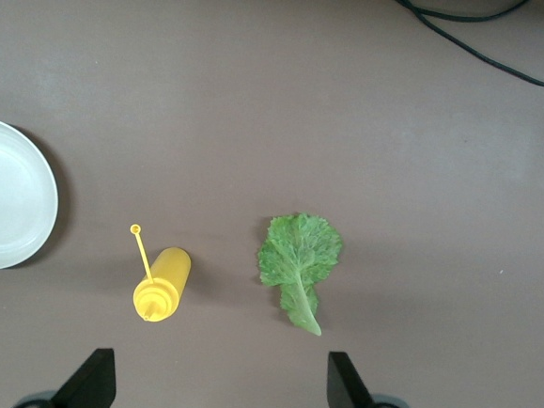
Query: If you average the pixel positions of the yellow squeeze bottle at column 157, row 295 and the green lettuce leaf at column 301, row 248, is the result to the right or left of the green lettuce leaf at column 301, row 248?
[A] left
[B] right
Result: [A] left
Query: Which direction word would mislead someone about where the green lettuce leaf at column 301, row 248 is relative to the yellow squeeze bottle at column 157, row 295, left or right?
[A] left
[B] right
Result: [A] left
